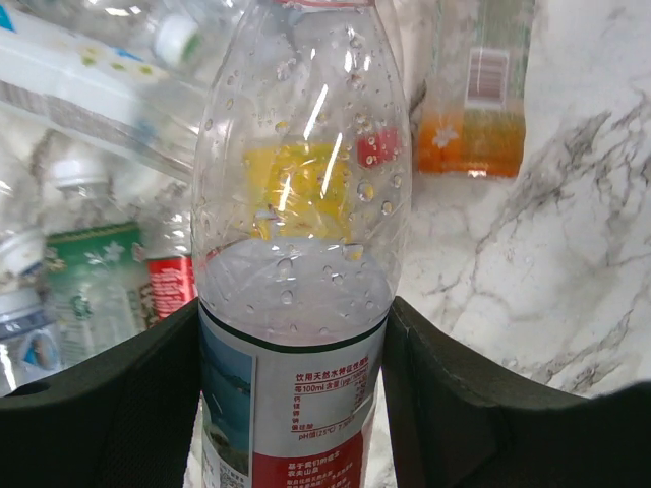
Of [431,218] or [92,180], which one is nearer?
[92,180]

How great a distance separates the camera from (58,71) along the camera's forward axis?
0.823ft

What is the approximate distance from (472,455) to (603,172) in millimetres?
328

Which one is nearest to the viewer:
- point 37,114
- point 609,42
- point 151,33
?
point 37,114

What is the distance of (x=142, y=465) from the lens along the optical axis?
0.084m

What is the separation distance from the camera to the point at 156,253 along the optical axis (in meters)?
0.268

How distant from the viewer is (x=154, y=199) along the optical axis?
0.321 metres

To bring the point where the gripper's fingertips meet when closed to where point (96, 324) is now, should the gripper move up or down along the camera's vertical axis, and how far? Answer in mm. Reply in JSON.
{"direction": "down", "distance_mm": 30}

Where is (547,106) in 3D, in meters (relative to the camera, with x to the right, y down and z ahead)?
(0.159, -0.098, 0.317)

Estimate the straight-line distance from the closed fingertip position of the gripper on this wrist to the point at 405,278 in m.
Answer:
0.193

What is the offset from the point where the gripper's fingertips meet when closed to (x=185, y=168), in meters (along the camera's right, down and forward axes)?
(-0.076, -0.067, 0.121)

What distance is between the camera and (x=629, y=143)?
0.320 metres

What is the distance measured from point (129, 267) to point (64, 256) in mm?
37

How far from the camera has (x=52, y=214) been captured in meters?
0.320

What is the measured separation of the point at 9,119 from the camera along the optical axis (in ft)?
1.029

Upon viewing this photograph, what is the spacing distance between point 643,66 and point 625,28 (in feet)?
0.097

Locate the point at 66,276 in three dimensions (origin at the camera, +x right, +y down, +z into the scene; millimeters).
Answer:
(-157, 19, 263)

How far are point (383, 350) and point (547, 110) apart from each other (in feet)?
0.874

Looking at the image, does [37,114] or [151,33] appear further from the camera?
[151,33]

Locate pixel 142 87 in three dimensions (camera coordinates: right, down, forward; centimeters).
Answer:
(-10.7, -9.1, 25.5)

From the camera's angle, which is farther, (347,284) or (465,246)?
(465,246)

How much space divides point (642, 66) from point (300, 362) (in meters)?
0.348

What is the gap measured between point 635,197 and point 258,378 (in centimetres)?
33.2

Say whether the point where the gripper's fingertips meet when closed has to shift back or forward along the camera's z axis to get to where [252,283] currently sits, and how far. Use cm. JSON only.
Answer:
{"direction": "back", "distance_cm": 4.0}

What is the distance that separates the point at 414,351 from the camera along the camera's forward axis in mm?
97

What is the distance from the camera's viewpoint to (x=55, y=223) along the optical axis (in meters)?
0.321

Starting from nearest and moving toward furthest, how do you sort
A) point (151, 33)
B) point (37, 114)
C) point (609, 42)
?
point (37, 114), point (151, 33), point (609, 42)
